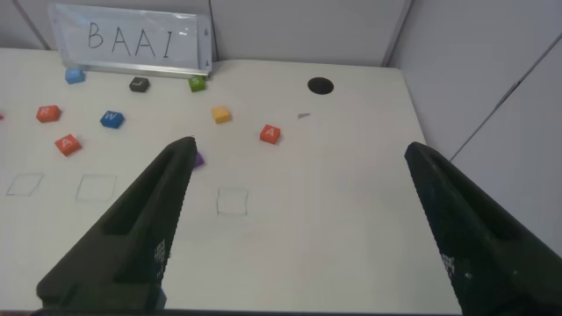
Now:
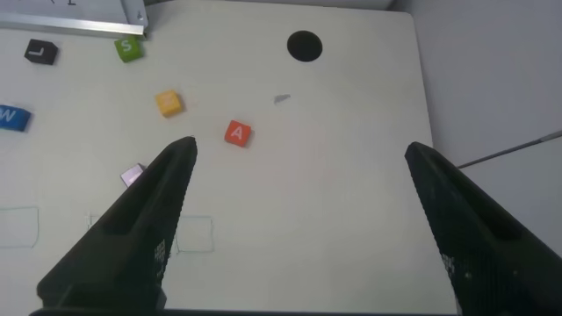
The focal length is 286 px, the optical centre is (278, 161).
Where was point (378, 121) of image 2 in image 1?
[380, 132]
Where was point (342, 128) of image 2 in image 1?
[351, 135]
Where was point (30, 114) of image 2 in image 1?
[124, 119]
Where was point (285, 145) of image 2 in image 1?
[307, 144]
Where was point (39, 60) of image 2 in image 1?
[137, 89]
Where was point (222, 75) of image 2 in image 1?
[260, 100]
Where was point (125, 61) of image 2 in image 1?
[193, 91]
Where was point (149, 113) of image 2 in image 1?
[206, 121]
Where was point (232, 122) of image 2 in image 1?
[266, 125]
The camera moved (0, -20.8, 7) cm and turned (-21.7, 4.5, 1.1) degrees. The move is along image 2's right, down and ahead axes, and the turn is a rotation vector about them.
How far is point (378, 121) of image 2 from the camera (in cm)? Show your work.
Same point in image 1: (380, 132)
Lens distortion: small
Without the rotation = (380, 132) rotated by (21.7, -4.5, -1.1) degrees = (364, 13)
Disparity in y = 13 - 121 = -108 px
Pixels from centre = 13 - 161 = -148 px
Depth = (focal length * move down - pixels from centre * move ahead) / disparity = (286 * (-20.8) - (-148) * 7) / (-108) = (-5948.8 - (-1036)) / (-108) = -4912.8 / (-108) = 45.5 cm
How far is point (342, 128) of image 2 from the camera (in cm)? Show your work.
Same point in image 1: (351, 135)
Lens distortion: small
Without the rotation = (351, 135) rotated by (21.7, -4.5, -1.1) degrees = (333, 16)
Disparity in y = 16 - 128 = -112 px
Pixels from centre = 16 - 161 = -145 px
Depth = (focal length * move down - pixels from centre * move ahead) / disparity = (286 * (-20.8) - (-145) * 7) / (-112) = (-5948.8 - (-1015)) / (-112) = -4933.8 / (-112) = 44.1 cm
